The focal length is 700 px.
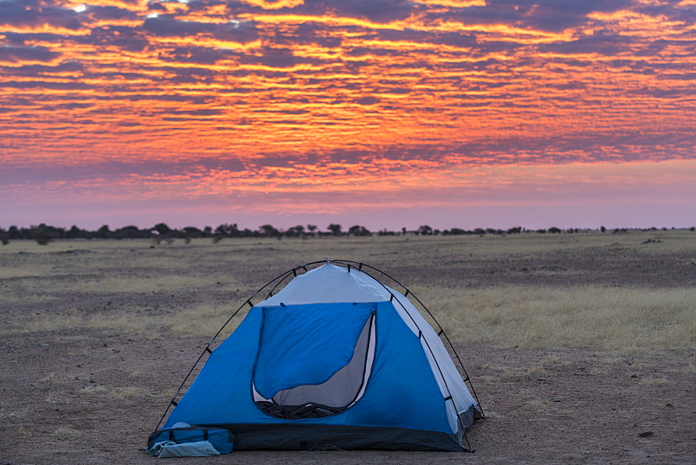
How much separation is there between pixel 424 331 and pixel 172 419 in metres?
3.65

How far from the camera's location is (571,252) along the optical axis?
4779 cm

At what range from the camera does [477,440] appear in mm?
8926

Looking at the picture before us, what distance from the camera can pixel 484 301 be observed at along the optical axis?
70.4ft

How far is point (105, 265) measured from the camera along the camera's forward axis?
46.9 metres

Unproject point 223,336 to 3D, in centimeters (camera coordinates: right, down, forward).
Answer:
(-319, 268, 1789)

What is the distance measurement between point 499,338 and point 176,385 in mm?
7630

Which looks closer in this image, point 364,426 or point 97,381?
point 364,426

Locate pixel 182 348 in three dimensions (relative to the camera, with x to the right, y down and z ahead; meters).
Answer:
(-3.84, 2.69, 16.14)

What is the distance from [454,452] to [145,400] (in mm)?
5464

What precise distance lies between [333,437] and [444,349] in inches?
103

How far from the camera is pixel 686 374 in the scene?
1240cm

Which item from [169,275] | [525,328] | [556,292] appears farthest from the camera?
[169,275]

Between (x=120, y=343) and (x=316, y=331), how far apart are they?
8897 millimetres

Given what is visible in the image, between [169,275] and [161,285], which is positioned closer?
[161,285]

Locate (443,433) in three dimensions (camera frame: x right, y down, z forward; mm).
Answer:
(1176, 2472, 8581)

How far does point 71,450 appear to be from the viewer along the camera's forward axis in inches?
342

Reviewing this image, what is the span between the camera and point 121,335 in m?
18.1

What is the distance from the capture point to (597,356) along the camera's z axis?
46.5ft

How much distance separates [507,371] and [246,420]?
5.93 metres

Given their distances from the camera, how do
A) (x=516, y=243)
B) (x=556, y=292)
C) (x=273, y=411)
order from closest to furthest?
(x=273, y=411), (x=556, y=292), (x=516, y=243)

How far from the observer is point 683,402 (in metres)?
10.4

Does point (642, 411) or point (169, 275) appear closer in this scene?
point (642, 411)
